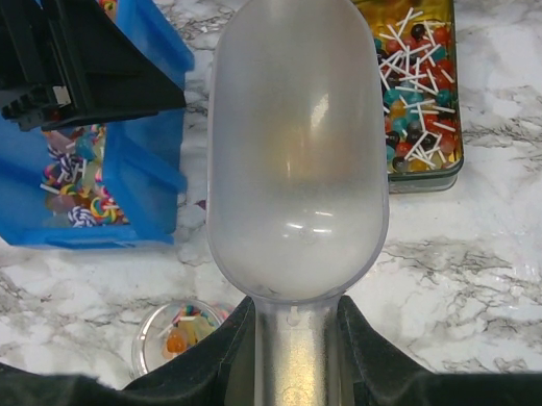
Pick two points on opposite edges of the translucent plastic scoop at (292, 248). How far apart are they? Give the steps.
True span: about 5.2 cm
Edge pixels: (212, 248), (379, 248)
Apparent span = 379 - 212 = 167 px
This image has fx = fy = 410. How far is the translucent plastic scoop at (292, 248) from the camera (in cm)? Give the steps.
Distance from the camera = focal length * true span / apparent span = 410 * 5.2 / 167 = 12.8 cm
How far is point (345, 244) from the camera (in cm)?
12.2
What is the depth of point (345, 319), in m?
0.12
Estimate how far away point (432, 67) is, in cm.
36.5
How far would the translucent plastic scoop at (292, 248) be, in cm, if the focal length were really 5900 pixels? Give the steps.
Distance from the camera = focal length * true span / apparent span = 5900 * 5.2 / 167 = 183.7 cm
